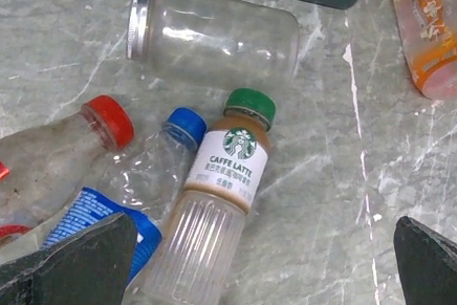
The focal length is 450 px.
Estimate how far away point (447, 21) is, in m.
0.41
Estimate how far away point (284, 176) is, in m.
0.40
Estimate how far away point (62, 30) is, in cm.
36.3
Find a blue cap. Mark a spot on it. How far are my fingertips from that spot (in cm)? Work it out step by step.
Where the fingertips would meet: pixel (263, 223), depth ≈ 14.9 cm
Blue cap: pixel (186, 125), depth ≈ 34.8 cm
Ahead = object depth − fingertip depth = 34.8 − 14.9 = 19.9 cm
Right of the fingertips ≈ -6.7 cm
Down from the fingertips ≈ -5.2 cm
Distance = √(ahead² + right² + down²) = √(19.9² + (-6.7)² + (-5.2)²) = 21.6 cm
